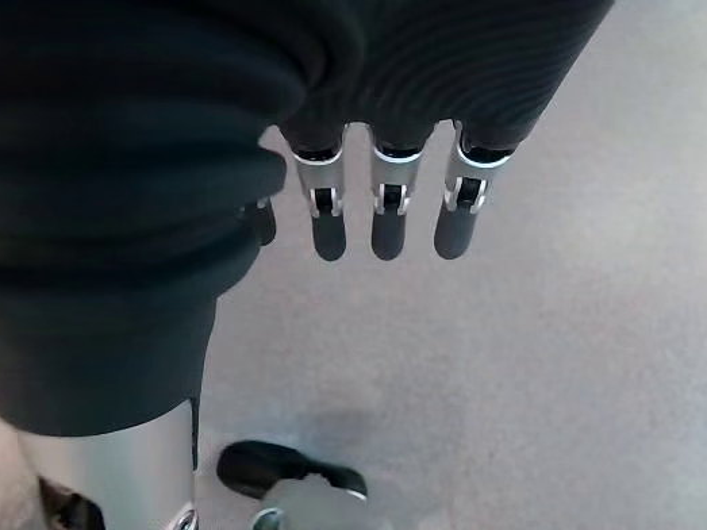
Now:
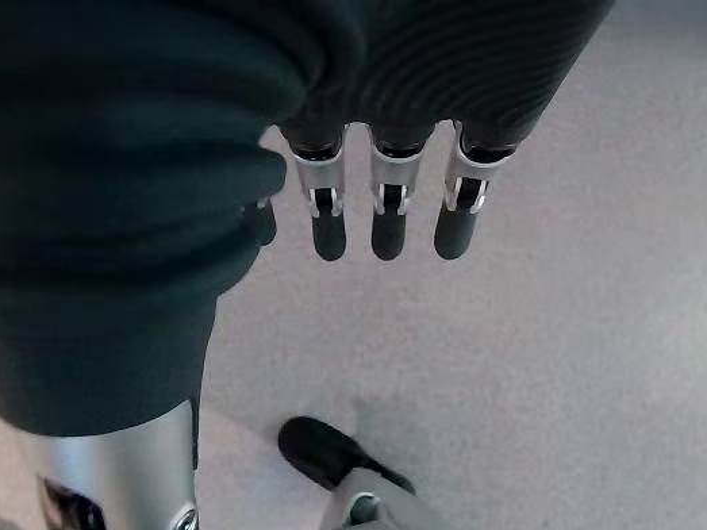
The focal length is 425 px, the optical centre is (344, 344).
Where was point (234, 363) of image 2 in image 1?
hidden
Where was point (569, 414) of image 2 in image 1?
[479, 347]
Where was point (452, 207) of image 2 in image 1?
on the gripper
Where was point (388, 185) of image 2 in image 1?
on the gripper
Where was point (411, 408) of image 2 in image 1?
[336, 396]
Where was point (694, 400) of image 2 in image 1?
[583, 294]
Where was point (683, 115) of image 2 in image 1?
hidden
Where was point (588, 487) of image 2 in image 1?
[517, 407]
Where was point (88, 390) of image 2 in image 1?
on the gripper
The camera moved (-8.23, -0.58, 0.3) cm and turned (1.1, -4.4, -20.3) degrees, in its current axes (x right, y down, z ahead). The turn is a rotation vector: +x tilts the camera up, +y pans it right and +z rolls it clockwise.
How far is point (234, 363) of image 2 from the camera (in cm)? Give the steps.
In image 1: hidden, so can't triangulate
Depth by eye ~ 59.1 cm
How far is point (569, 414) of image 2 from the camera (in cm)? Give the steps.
In image 1: (479, 347)
Lens distortion: small
Without the rotation = (479, 347) rotated by (-1.1, 4.4, 20.3) degrees = (504, 409)
Shift in x = 504 - 569 = -65 px
Pixels from centre = 504 - 344 = 160 px
Depth = (focal length * move right - pixels from centre * move ahead) / shift = (425 * (-8.23) - 160 * 0.3) / (-65) = (-3497.75 - 48) / (-65) = -3545.75 / (-65) = 54.5 cm
